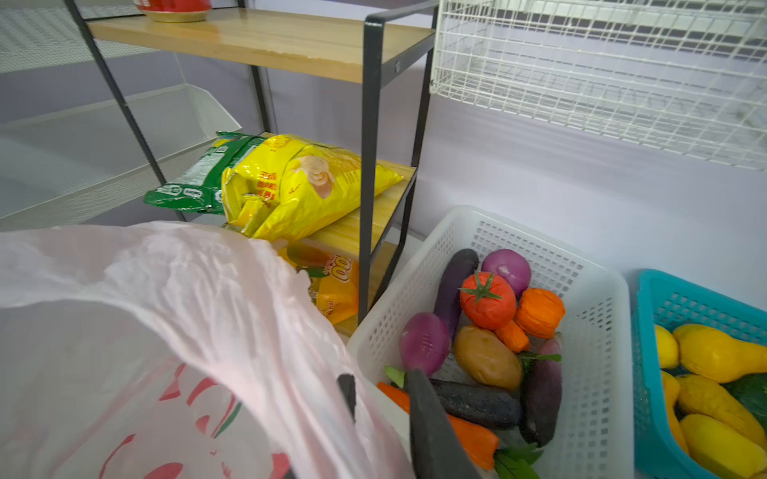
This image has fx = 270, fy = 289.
[request] Measure the width of the tomato at (485,300) from the image. (Unit: cm) Round it. Spell it out.
[reply] seven centimetres
[request] depth from camera for the white basket at (597,373)
(Unit: cm) Round it. Spell it out.
[reply] thirty-one centimetres
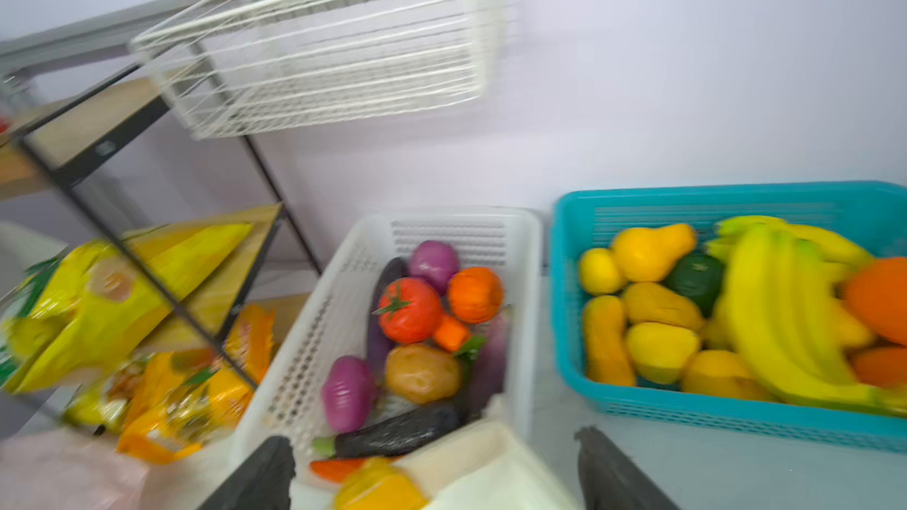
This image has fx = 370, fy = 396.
[request] depth from camera for the tomato at (408,311)
(Unit: cm) Round it. Spell it out.
[reply] forty-two centimetres
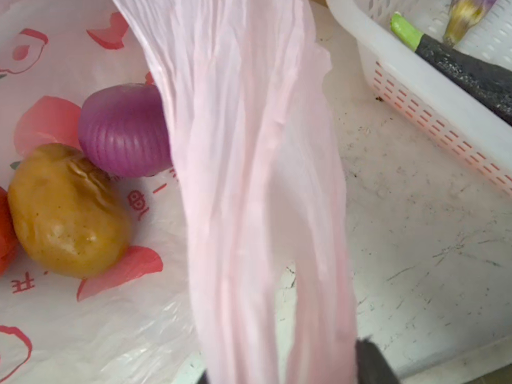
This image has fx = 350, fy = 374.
[request] depth from camera for the purple onion at (124,138)
(Unit: cm) Round it. Spell it out.
[reply] twenty-two centimetres
